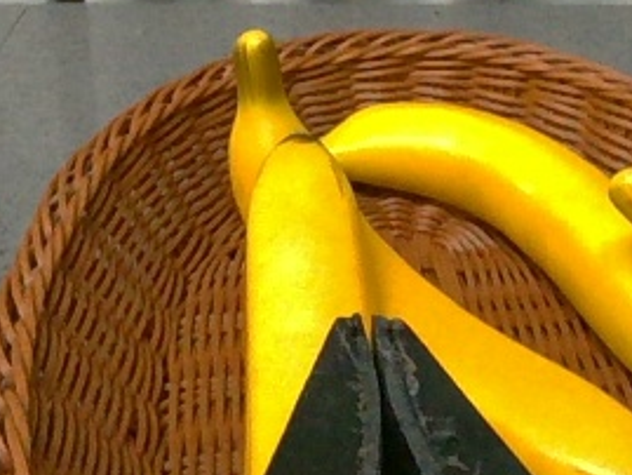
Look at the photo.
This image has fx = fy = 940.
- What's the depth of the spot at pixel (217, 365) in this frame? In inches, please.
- 12.7 in
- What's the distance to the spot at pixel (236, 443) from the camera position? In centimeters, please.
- 29.8 cm
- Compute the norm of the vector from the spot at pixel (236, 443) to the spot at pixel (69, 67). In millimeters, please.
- 302 mm
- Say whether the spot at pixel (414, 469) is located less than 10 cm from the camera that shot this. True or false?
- true
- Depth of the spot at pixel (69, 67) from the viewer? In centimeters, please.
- 52.5 cm
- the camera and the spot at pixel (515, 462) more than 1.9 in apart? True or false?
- true
